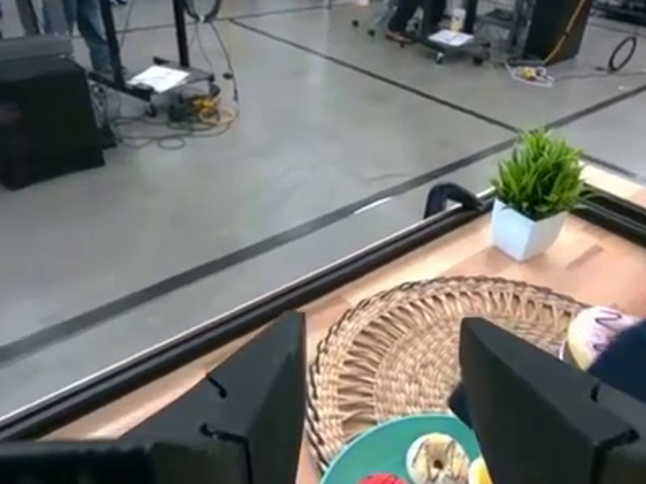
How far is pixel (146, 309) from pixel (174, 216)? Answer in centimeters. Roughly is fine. 69
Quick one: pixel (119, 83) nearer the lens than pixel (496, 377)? no
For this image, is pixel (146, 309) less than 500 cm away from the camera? yes
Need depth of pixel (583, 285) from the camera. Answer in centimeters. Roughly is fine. 67
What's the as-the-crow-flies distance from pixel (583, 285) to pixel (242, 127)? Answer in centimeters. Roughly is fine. 309
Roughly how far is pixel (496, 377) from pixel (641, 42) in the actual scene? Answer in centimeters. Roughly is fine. 659
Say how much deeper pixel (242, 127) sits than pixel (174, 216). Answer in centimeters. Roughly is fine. 95
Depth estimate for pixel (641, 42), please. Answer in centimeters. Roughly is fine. 536
